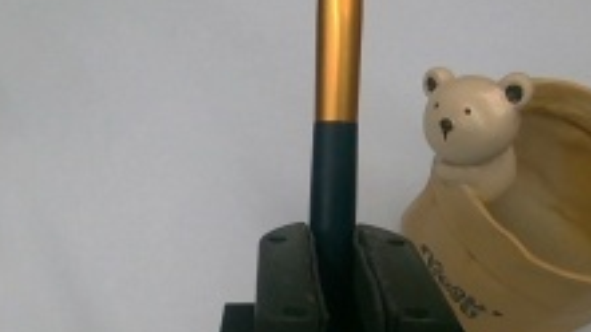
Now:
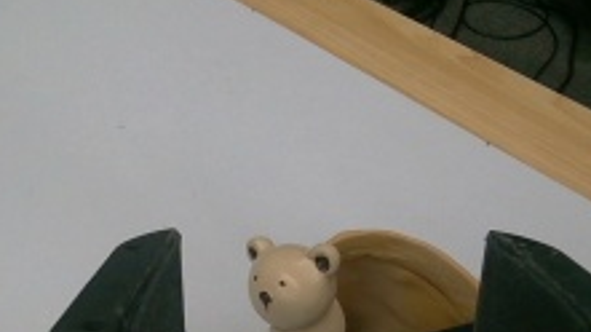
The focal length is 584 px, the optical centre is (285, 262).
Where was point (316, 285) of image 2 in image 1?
[504, 116]
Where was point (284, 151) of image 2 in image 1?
[436, 12]
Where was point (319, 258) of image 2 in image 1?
[512, 87]
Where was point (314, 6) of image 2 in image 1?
out of view
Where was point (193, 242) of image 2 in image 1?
hidden
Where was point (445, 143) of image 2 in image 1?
out of view
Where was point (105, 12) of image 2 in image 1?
out of view
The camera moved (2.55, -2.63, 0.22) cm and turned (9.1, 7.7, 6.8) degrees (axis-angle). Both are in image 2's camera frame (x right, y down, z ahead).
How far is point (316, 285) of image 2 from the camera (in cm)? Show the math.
Match in image 1: (504, 116)
Lens distortion: small
Corrected for the turn = (504, 116) rotated by (-9.1, -7.7, -6.8) degrees = (401, 196)
Shift in y = 196 - 285 = -89 px
Pixels from centre = 196 - 262 = -66 px
Depth = (focal length * move down - pixels from centre * move ahead) / shift = (584 * (-2.63) - (-66) * 0.22) / (-89) = (-1535.92 - (-14.52)) / (-89) = -1521.4 / (-89) = 17.1 cm
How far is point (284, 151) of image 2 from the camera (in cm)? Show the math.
Match in image 1: (436, 12)
Lens distortion: small
Corrected for the turn = (436, 12) rotated by (-9.1, -7.7, -6.8) degrees = (326, 109)
Shift in x = 326 - 284 = 42 px
Pixels from centre = 326 - 285 = 41 px
Depth = (focal length * move right - pixels from centre * move ahead) / shift = (584 * 2.55 - 41 * 0.22) / 42 = (1489.2 - 9.02) / 42 = 1480.18 / 42 = 35.2 cm
